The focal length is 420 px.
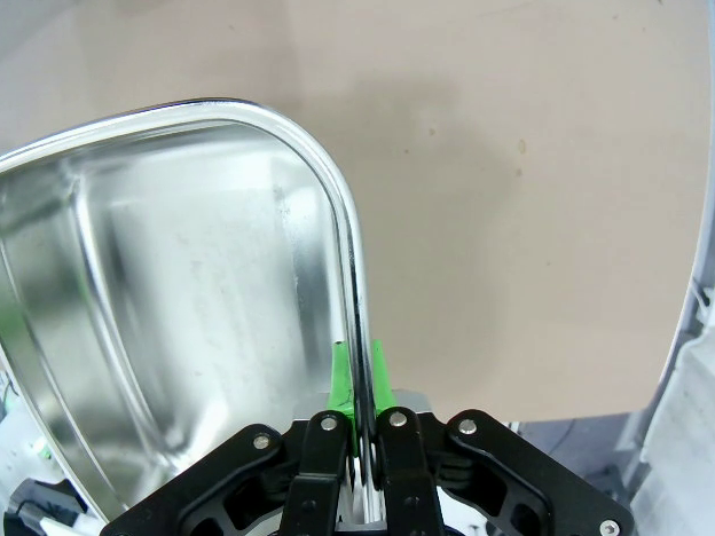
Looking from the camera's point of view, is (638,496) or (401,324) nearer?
(401,324)

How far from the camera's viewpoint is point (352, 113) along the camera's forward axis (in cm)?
32.1

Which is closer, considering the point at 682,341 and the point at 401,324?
the point at 401,324

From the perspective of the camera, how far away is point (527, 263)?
35.3 centimetres

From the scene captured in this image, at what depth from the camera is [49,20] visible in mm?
294

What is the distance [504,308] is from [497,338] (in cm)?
3.1

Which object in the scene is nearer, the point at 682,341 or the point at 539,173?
the point at 539,173

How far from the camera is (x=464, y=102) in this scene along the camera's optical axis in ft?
1.024

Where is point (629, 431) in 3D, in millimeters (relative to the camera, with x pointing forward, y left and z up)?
(1395, -1156, -687)

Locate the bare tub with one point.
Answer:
[162, 254]

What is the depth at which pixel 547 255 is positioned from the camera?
349mm

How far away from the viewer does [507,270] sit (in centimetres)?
35.6

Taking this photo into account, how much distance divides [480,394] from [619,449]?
159.4 cm

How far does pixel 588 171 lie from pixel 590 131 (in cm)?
3.6

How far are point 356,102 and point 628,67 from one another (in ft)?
0.824

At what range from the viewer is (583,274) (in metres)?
0.352

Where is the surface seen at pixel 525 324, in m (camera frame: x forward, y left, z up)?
(0.373, -0.161, -0.054)

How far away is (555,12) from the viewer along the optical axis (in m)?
0.278
